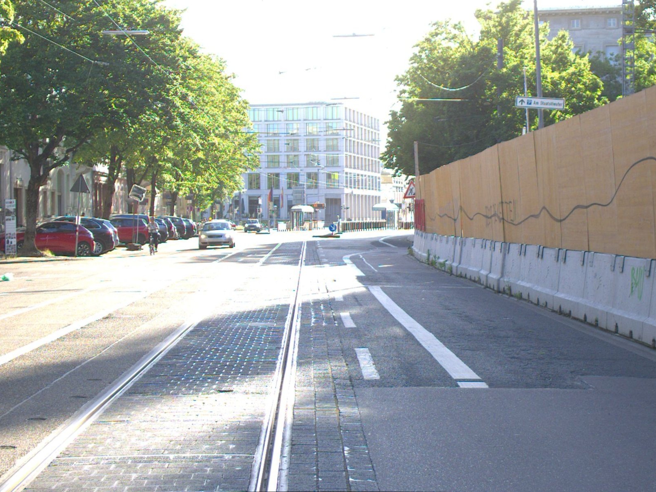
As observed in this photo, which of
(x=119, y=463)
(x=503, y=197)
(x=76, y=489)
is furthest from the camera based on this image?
(x=503, y=197)

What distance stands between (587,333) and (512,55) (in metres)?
51.4

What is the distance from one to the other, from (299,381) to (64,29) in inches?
1544

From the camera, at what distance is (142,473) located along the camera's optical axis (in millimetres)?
8268

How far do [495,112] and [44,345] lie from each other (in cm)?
5545

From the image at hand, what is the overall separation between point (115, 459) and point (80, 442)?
3.37ft

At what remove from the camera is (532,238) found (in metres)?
27.2

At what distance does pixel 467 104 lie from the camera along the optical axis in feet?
229

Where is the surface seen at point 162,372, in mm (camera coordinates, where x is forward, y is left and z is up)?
(13808, 1630, -1229)

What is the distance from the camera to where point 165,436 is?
377 inches

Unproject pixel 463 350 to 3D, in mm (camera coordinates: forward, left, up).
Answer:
(15785, -1528, -1169)

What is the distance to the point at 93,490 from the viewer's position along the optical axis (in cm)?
772

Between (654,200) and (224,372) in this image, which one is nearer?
(224,372)

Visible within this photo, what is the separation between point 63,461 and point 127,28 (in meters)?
49.2

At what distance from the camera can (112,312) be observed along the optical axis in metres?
22.4

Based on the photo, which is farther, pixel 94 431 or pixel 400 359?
pixel 400 359

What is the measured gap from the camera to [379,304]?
79.3 feet

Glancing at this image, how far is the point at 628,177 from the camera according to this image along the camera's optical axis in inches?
730

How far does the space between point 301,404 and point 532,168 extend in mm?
15926

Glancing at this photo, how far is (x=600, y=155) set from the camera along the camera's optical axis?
20.2 m

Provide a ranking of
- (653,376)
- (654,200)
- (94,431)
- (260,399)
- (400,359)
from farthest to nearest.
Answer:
(654,200) → (400,359) → (653,376) → (260,399) → (94,431)

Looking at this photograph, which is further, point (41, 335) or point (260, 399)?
point (41, 335)

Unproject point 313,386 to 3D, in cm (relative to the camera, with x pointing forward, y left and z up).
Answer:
(1246, 13, -124)
